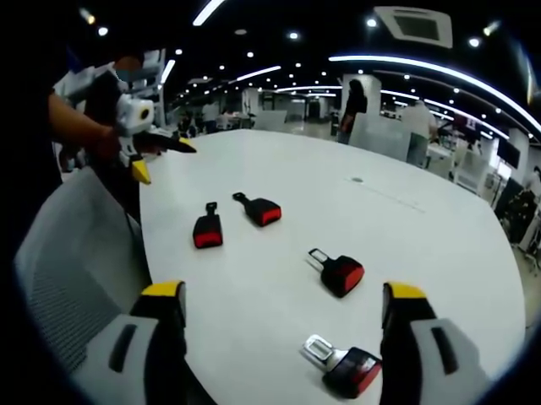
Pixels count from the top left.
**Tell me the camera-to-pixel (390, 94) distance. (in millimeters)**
3710

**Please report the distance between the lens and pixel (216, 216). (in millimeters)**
322

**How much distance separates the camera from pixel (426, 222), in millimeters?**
341

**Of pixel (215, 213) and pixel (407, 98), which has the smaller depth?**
pixel (215, 213)

